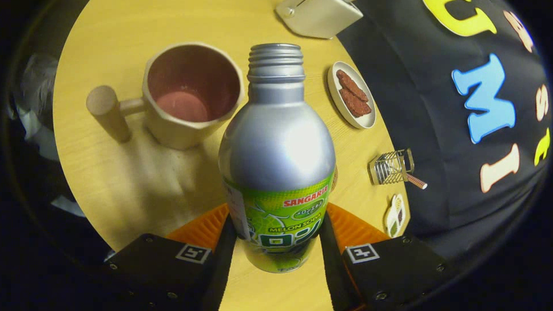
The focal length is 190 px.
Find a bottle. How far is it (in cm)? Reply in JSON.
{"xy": [277, 167], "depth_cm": 7.6}
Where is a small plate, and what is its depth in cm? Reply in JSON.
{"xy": [363, 122], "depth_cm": 44.4}
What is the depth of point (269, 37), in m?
0.379
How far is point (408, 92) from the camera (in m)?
0.588
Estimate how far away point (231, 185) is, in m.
0.085
